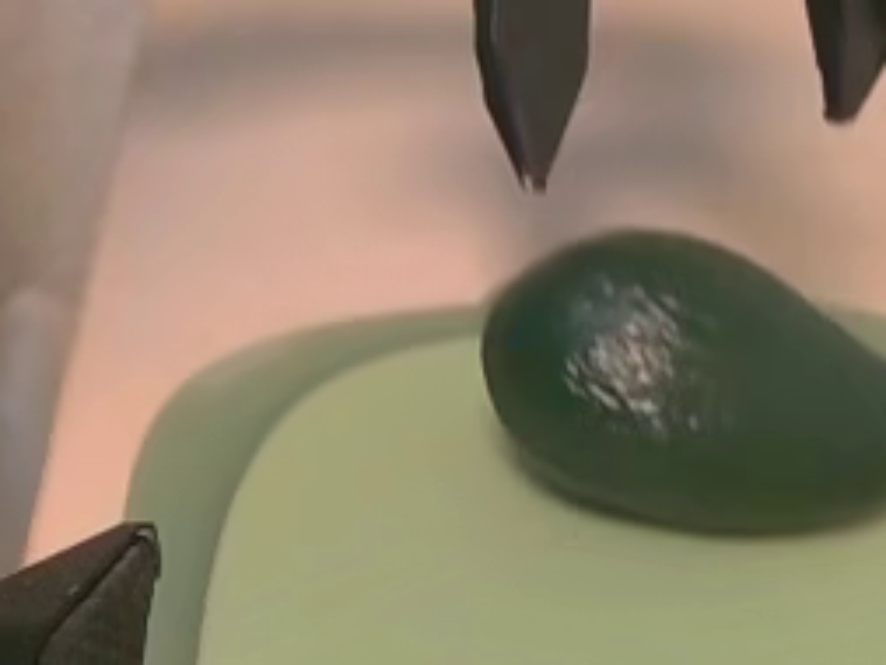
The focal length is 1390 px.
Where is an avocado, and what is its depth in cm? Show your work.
Position in the image: (702, 379)
Endpoints: (677, 529), (744, 260)
Size in the image = sqrt((744 - 677)^2 + (529 - 260)^2) = 277 px
True size: about 5.8 cm
Distance from the camera = focal length * true size / size in the image = 1390 * 5.8 / 277 = 29.1 cm
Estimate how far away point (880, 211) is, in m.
0.407
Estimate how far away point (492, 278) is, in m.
0.373
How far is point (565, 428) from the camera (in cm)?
27.8
